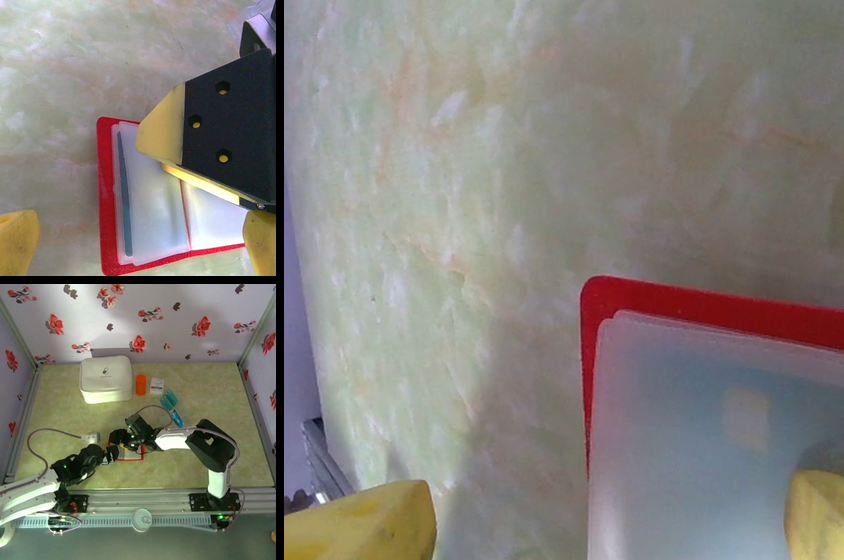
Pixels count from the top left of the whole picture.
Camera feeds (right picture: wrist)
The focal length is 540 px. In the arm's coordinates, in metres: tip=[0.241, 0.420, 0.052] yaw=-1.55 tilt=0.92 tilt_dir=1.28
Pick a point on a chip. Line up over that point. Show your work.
Chip: pixel (748, 417)
Where the gripper would land: (702, 457)
Error right in the picture ≈ 0.009 m
Error up in the picture ≈ 0.011 m
Picture right, in the arm's axes = (cos(yaw), sin(yaw)) = (cos(-1.55), sin(-1.55)) = (0.021, -1.000)
Picture up, in the arm's axes = (-sin(yaw), cos(yaw)) = (1.000, 0.021)
Move = error right · picture right + error up · picture up = 0.009 · (0.021, -1.000) + 0.011 · (1.000, 0.021) = (0.011, -0.009) m
New position = tip + move = (0.241, 0.420) + (0.011, -0.009) = (0.252, 0.411) m
Distance to move = √(0.011² + (-0.009)²) = 0.014 m
Lined up already (within 0.02 m)? 0.014 < 0.02, so yes
